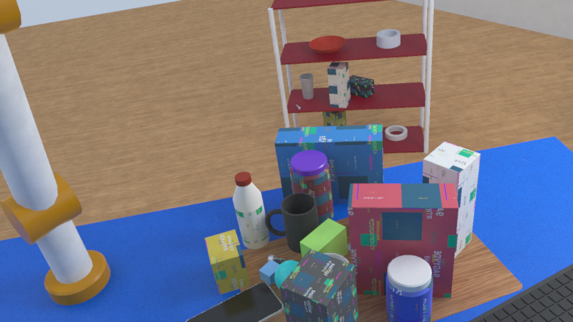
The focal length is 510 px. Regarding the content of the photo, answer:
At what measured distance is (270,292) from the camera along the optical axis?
2.960 ft

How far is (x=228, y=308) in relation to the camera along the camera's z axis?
88.5cm

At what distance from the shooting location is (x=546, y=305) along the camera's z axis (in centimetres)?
79.9

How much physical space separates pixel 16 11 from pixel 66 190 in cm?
34.3

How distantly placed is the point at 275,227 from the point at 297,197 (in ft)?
0.351

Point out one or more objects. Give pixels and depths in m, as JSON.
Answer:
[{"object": "jar", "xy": [313, 180], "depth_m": 0.964}, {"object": "bottle", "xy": [250, 212], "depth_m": 0.954}, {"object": "box", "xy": [227, 261], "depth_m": 0.885}]

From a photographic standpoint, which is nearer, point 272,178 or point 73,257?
point 73,257

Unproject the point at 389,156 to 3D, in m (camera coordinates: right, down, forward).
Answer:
(0.492, -0.023, 2.449)

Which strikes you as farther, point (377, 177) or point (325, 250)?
point (377, 177)

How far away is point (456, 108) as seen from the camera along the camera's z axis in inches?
107.25

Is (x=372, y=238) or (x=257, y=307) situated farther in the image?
(x=257, y=307)

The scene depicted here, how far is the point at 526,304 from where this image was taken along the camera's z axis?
809 mm

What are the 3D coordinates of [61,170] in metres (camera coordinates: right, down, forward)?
(-1.201, 0.049, 2.722)

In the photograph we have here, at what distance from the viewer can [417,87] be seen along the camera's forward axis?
2438mm

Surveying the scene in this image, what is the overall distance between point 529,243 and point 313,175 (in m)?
0.412

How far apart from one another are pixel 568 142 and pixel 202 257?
6.601 ft

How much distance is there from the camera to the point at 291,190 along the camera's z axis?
3.559 ft

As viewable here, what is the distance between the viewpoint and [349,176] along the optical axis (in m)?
1.042
